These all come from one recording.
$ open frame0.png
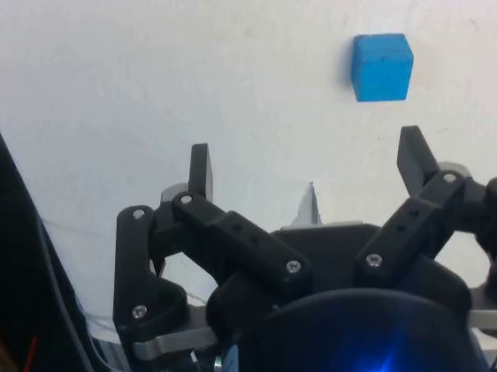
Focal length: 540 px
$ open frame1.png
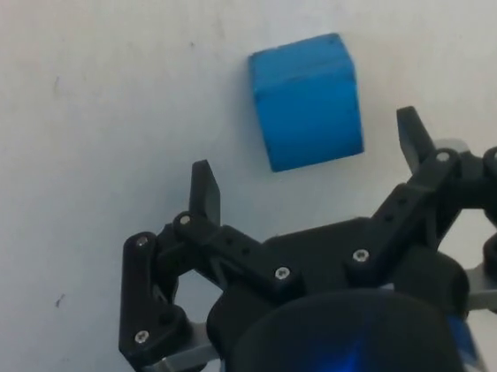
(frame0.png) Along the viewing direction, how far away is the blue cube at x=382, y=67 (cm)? ~52.7 cm.
